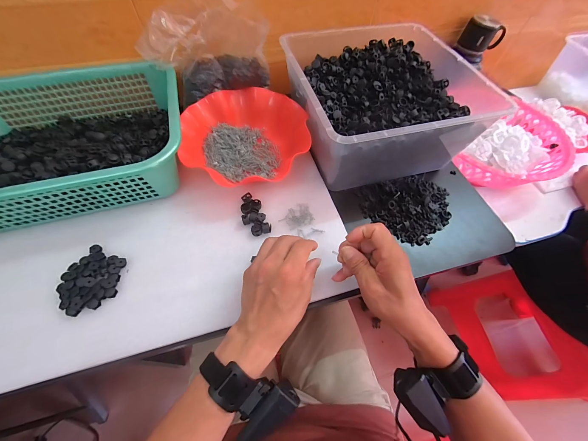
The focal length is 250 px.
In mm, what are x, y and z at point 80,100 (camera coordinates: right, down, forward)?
(-418, -234, 484)

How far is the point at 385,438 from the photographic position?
36.2 cm

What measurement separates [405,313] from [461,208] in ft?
0.891

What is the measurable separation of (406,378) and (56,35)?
764mm

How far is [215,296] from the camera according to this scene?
1.122 ft

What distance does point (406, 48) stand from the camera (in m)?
0.502

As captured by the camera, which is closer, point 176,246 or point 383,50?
point 176,246

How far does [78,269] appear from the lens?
0.344 meters

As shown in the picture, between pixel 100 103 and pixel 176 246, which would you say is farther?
pixel 100 103

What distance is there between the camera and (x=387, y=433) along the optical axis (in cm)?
37.5

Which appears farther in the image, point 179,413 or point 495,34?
point 495,34

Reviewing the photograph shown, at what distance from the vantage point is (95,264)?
0.346 meters

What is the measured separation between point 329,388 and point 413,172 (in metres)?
0.415

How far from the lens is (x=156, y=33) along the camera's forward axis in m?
0.436

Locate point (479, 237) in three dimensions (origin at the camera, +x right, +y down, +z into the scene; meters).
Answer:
(0.307, 0.028, 0.409)

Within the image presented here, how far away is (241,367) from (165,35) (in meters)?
0.545

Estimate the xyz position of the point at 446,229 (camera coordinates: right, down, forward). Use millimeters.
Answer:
(256, 15, 416)

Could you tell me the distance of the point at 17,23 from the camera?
40.9 cm

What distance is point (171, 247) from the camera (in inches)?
14.70

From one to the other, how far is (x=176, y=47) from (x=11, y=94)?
306 mm

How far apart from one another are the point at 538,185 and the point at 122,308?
889 mm

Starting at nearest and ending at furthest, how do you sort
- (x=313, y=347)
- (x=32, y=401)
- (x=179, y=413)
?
1. (x=179, y=413)
2. (x=313, y=347)
3. (x=32, y=401)

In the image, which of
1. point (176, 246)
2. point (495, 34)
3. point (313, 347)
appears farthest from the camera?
point (495, 34)
